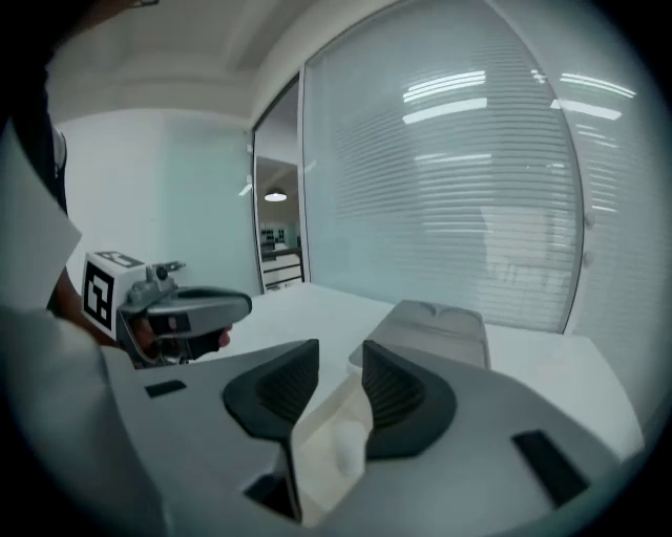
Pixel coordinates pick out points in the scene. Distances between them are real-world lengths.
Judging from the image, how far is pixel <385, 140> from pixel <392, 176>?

14.7cm

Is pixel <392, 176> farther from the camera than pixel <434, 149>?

yes

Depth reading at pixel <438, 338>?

27.1cm

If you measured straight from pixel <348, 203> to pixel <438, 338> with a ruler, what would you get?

57.2cm

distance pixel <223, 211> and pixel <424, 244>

163.9cm

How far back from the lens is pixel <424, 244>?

46.8cm

